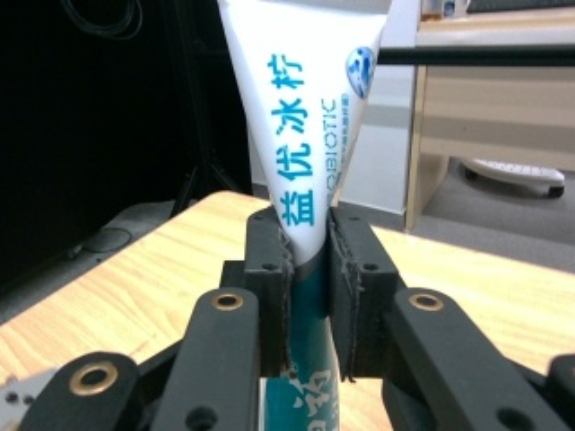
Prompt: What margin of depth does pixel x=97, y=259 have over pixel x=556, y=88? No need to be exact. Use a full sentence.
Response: Depth-wise, pixel x=97, y=259 exceeds pixel x=556, y=88 by 35 centimeters.

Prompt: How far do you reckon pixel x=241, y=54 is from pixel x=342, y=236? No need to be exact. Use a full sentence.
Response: In the real scene, pixel x=241, y=54 and pixel x=342, y=236 are separated by 5 centimeters, point to point.

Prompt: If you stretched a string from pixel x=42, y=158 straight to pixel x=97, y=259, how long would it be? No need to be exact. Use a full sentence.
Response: Pixel x=42, y=158 and pixel x=97, y=259 sit about 44 centimeters from each other.

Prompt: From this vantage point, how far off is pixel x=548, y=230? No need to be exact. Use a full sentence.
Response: In camera coordinates, pixel x=548, y=230 has a depth of 149 centimeters.

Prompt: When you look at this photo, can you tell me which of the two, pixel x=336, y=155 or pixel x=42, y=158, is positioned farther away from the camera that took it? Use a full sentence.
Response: Measured from the camera, the farther of pixel x=336, y=155 and pixel x=42, y=158 is pixel x=42, y=158.

